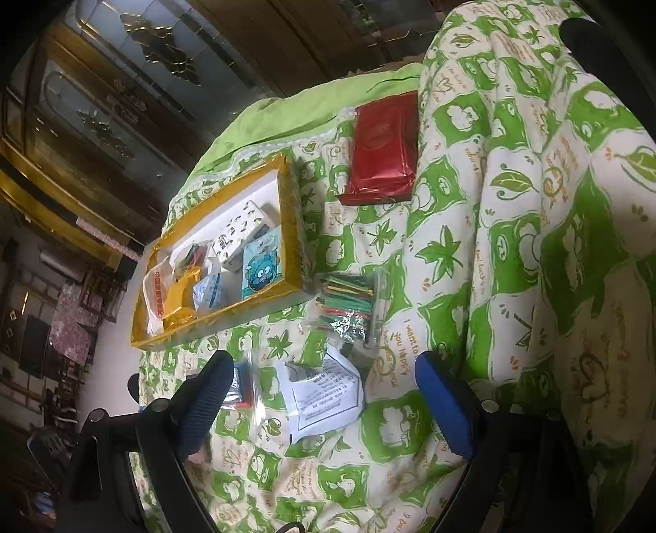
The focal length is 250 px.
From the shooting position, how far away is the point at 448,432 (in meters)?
0.068

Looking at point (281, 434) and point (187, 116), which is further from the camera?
point (187, 116)

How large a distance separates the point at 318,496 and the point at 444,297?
159 mm

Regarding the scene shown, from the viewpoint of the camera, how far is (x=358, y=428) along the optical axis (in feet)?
0.394

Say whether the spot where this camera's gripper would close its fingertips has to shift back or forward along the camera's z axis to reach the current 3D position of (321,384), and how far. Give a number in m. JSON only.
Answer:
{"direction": "forward", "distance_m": 0.022}

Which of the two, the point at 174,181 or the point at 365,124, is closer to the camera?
the point at 365,124

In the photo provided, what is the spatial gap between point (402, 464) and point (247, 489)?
0.154 m

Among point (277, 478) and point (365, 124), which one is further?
point (365, 124)

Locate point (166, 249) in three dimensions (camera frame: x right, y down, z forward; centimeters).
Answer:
(-27.8, -5.9, 37.9)

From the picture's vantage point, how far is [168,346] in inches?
11.04

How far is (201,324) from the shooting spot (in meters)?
0.219

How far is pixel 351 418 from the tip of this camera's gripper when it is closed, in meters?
0.041

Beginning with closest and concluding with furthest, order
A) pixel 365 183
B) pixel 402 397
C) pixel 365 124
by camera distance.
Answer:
pixel 402 397
pixel 365 183
pixel 365 124

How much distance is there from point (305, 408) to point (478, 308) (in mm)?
126

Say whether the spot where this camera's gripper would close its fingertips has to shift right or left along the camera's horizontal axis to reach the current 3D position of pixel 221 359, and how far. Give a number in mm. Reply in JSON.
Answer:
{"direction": "left", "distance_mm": 44}

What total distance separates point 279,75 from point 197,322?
38.87 inches

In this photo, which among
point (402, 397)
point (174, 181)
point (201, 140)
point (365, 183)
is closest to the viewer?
point (402, 397)

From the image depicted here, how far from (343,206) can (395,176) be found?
0.197ft

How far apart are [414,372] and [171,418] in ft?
0.353

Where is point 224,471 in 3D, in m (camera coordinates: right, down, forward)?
(-0.099, 0.187, 0.182)

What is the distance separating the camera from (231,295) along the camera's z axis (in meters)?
0.263

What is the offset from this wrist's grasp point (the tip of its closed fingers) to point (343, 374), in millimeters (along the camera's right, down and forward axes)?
(11, 20, 17)

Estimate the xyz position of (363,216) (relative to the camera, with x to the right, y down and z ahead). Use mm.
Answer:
(34, -58, 214)

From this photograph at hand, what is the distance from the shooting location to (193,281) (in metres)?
0.295

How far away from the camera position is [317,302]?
0.673 feet

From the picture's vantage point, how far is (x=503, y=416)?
57 mm

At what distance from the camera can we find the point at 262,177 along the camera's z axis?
30.0cm
